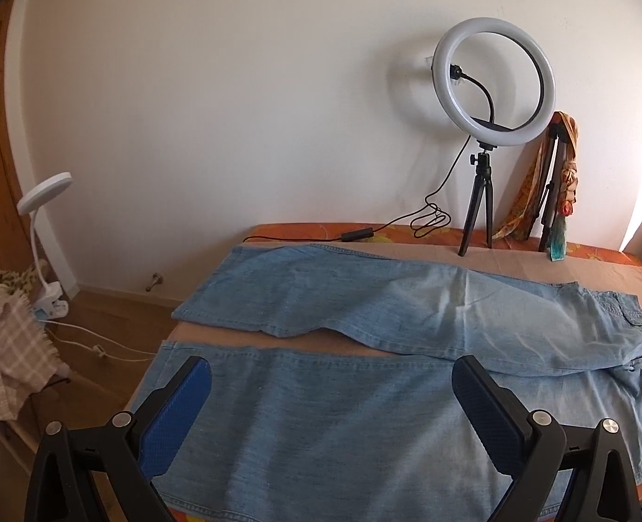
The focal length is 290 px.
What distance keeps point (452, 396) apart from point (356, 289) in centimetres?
23.3

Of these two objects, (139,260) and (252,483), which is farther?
(139,260)

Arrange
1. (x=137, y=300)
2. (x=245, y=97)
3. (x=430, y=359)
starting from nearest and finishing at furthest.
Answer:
1. (x=430, y=359)
2. (x=245, y=97)
3. (x=137, y=300)

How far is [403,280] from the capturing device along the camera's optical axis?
46.4 cm

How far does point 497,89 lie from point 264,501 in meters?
0.766

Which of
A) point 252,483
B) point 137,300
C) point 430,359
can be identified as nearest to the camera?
point 252,483

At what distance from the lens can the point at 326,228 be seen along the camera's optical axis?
2.202 ft

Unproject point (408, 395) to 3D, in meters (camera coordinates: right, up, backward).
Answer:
(0.100, -0.155, -0.292)

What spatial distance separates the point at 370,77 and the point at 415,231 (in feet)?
1.165

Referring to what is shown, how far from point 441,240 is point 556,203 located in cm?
29.1

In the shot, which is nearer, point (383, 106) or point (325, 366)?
point (325, 366)

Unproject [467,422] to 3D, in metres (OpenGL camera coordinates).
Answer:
(0.163, -0.180, -0.252)

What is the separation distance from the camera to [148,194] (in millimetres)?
742

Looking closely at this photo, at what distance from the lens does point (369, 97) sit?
0.513 meters

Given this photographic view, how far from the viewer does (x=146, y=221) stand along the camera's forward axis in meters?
0.804

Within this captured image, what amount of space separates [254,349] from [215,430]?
0.130 meters

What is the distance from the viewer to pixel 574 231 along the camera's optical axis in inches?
21.44

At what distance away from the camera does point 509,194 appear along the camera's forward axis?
0.555m

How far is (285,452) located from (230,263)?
0.403m

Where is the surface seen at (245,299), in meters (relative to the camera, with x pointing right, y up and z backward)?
(-0.128, -0.064, -0.469)

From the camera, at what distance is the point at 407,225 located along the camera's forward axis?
0.655 meters

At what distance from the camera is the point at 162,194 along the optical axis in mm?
735

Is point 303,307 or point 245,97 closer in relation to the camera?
point 303,307
